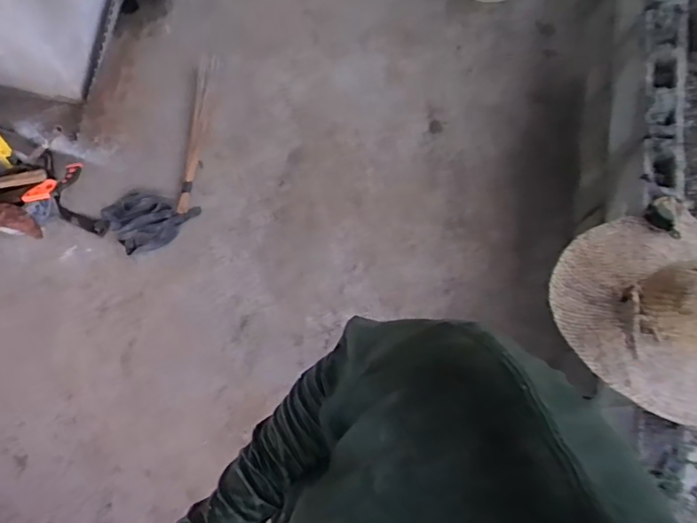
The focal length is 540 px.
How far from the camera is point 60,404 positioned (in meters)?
1.627

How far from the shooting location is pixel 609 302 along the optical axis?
1307mm

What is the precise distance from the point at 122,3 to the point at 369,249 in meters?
1.297

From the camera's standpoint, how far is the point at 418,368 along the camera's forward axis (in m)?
0.267

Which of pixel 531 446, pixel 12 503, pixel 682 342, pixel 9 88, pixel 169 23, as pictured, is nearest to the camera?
pixel 531 446

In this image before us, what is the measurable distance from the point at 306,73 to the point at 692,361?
4.684 ft

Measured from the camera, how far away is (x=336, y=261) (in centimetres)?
180.8

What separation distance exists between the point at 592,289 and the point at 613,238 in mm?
188

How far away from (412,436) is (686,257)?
52.56 inches

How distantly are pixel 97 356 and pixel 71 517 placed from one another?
470mm

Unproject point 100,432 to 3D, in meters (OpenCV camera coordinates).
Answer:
(-0.734, 0.507, 1.547)

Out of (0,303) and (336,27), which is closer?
(0,303)

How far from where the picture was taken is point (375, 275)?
1.764 m

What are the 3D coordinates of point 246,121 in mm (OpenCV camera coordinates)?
(-394, -537, 2055)

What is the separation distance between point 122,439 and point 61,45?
4.153 feet

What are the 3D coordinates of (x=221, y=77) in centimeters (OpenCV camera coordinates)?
(-47.5, -68.5, 199.0)

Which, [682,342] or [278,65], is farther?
[278,65]

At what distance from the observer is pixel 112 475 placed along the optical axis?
153.3 cm

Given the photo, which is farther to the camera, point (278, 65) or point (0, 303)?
point (278, 65)

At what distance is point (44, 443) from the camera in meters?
1.562

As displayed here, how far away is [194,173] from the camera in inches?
72.39

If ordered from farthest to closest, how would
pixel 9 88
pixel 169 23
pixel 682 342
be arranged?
pixel 169 23 → pixel 9 88 → pixel 682 342

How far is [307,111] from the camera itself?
1.970 meters
